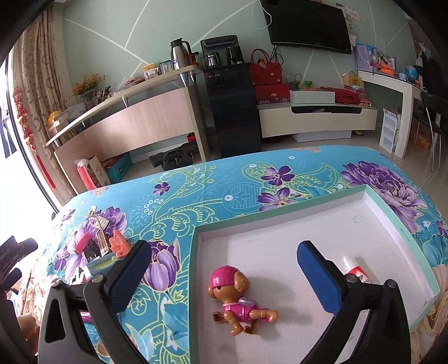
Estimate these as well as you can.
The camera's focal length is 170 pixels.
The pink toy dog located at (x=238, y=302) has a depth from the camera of 147 mm.
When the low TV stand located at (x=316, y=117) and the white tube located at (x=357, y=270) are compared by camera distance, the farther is the low TV stand.
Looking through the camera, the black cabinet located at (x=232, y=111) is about 1133 mm away.
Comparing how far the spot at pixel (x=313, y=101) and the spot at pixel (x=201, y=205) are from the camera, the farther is the spot at pixel (x=313, y=101).
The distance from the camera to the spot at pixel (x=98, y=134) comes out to 1283 mm.
